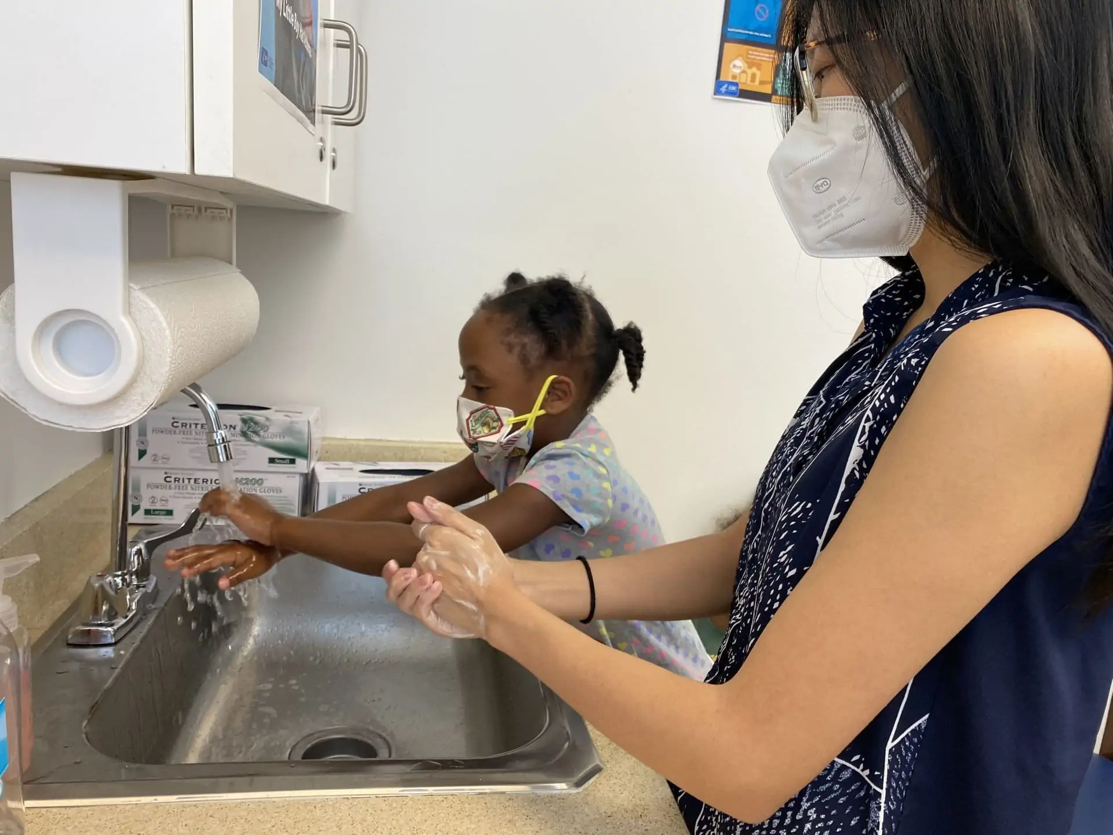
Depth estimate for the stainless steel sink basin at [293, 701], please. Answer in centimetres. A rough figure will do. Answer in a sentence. From the viewpoint of this photo, the stainless steel sink basin at [293, 701] is 106 centimetres away.
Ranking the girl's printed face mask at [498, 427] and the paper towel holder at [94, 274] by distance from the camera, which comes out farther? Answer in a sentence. Ranking the girl's printed face mask at [498, 427] and the paper towel holder at [94, 274] by depth, the farther comes out as the girl's printed face mask.
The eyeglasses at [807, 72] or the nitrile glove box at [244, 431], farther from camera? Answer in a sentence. Looking at the eyeglasses at [807, 72] and the nitrile glove box at [244, 431], the one further back is the nitrile glove box.
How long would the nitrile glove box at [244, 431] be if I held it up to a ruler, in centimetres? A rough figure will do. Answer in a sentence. Judging from the image, the nitrile glove box at [244, 431] is about 22 centimetres long.
